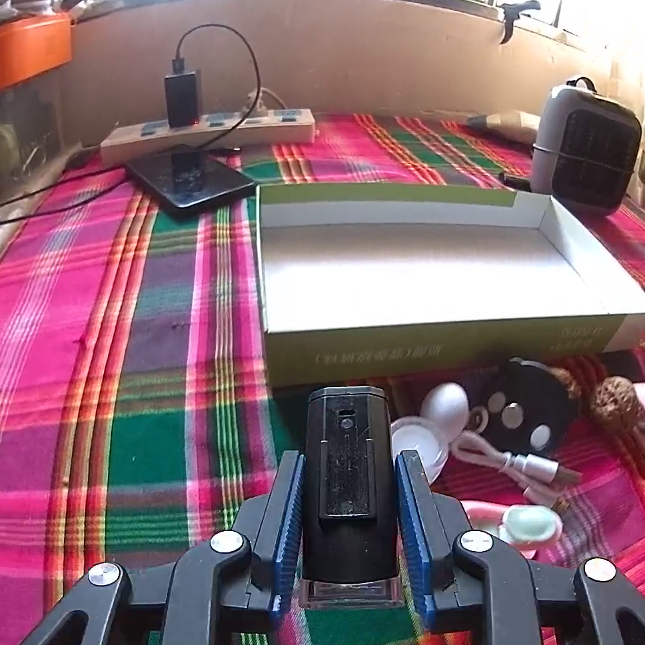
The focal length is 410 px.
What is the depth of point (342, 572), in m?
0.095
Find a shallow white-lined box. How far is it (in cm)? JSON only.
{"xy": [442, 332], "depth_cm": 18.3}
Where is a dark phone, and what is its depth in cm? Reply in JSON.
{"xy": [192, 179], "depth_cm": 31.9}
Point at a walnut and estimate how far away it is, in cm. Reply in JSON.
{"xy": [616, 403], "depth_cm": 17.3}
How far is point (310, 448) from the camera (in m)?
0.116
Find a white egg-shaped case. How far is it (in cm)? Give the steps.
Position in the image: (446, 406)
Edge pixels: (430, 391), (466, 425)
Apparent span = √((466 - 430)² + (425 - 391)²) = 50 px
Actual span ≈ 2.1 cm
Depth = focal length · actual span / apparent span = 410 · 2.1 / 50 = 17.2 cm
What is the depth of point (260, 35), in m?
0.438
